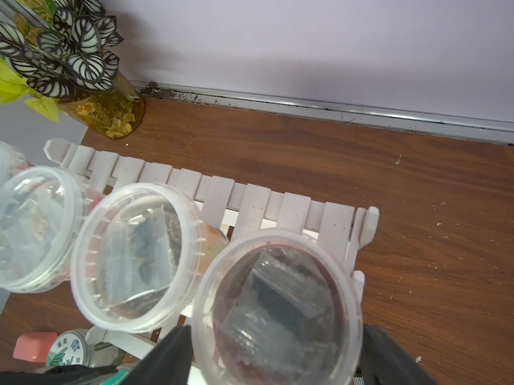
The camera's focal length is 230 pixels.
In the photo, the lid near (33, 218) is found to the left of the gripper.
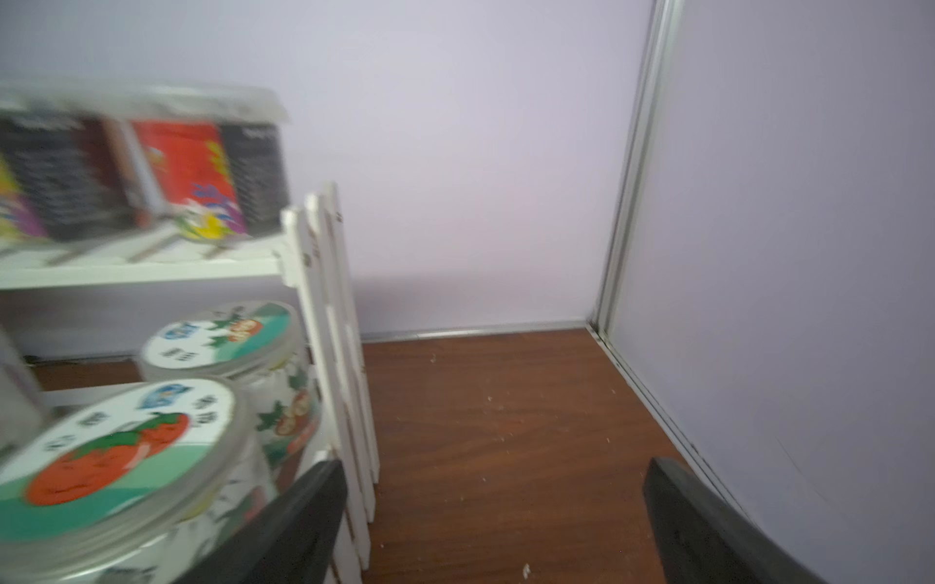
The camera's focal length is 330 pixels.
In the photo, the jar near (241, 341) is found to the left of the gripper.
